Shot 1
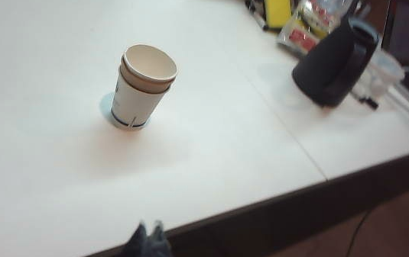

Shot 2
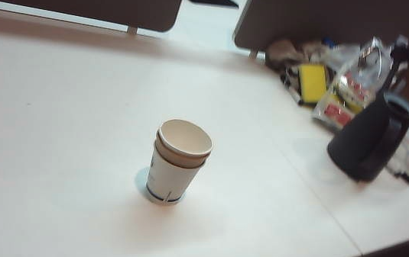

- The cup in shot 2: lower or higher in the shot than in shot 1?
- lower
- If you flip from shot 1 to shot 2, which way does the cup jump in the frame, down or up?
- down
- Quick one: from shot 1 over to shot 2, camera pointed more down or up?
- up
